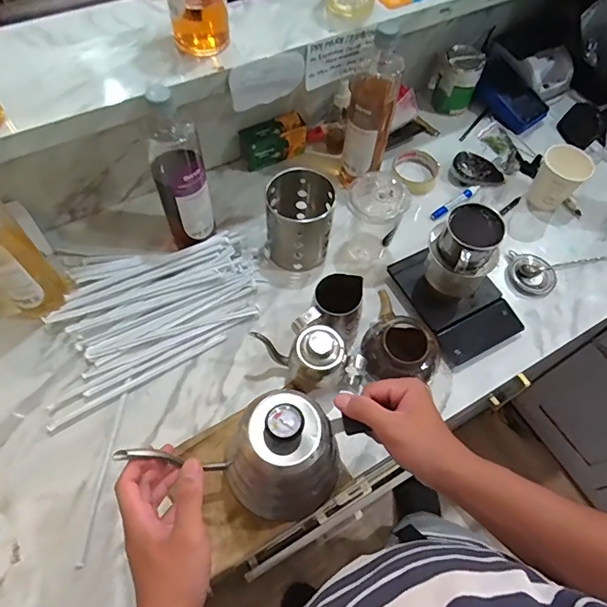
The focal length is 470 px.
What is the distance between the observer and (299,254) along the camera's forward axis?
0.702 metres

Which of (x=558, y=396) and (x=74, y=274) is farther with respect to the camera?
(x=558, y=396)

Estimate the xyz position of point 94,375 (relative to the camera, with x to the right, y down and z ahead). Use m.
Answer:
(-0.286, 0.098, 0.639)

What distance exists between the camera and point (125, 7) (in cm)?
114.3

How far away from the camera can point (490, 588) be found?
0.318 meters

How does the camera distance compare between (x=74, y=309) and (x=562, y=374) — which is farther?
(x=562, y=374)

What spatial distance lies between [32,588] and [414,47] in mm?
981

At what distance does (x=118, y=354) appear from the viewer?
649mm

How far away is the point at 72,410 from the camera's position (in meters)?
0.611

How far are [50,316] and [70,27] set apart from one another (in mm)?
892

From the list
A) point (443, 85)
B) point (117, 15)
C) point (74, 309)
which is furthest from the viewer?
point (117, 15)

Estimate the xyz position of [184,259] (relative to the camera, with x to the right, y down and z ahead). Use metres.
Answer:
(-0.178, -0.066, 0.702)

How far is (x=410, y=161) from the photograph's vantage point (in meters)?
0.848

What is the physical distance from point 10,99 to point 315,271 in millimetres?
1008

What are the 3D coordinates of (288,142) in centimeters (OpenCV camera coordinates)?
(-2.6, -28.2, 82.0)

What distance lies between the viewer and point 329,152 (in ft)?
2.888

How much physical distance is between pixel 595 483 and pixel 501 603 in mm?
1229

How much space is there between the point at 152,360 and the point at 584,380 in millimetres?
1054

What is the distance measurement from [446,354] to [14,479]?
0.582 metres

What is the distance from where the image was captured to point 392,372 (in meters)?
0.624

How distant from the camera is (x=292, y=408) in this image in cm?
44.6

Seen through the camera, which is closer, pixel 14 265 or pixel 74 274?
pixel 14 265

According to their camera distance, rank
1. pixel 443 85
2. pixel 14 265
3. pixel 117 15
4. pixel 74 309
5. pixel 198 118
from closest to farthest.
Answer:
1. pixel 14 265
2. pixel 74 309
3. pixel 198 118
4. pixel 443 85
5. pixel 117 15
